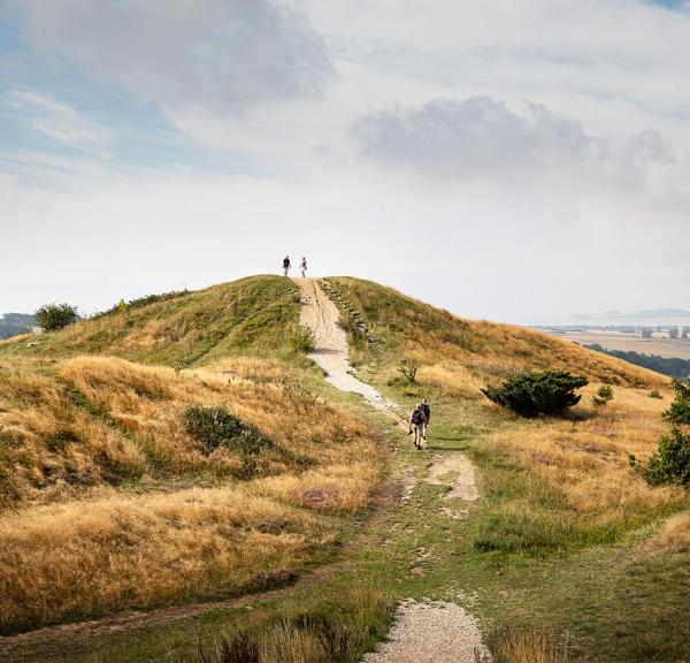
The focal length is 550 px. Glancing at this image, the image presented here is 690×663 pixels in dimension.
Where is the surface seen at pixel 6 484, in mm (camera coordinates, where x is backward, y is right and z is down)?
(-14773, -9107, 4097)

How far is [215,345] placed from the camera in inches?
1711

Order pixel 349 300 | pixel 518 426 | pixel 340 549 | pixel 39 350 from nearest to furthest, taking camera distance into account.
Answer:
pixel 340 549, pixel 518 426, pixel 39 350, pixel 349 300

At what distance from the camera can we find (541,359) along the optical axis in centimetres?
5659

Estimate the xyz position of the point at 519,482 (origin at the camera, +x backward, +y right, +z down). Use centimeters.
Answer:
(-1861, 590, 512)

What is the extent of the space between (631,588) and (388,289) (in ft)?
176

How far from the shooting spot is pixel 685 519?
13.5m

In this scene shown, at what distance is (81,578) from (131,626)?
189 centimetres

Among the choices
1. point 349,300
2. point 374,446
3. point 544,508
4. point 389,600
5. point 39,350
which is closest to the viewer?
point 389,600

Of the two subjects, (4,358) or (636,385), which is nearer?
(4,358)

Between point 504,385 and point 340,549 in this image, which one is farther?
point 504,385

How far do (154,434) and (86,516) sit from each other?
6854mm

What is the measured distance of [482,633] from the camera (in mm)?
8773

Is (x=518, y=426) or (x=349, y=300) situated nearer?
(x=518, y=426)

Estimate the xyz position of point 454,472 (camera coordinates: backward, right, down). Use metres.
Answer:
(-20.19, 4.04, 5.18)

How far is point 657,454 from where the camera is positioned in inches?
749

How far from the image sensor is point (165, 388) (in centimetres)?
2433

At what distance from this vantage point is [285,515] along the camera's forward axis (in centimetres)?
1509

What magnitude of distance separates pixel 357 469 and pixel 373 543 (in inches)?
222

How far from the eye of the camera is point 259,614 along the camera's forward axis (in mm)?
9688

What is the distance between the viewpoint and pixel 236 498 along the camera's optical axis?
15.6 meters

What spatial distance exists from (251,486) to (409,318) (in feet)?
125

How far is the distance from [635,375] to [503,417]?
121ft
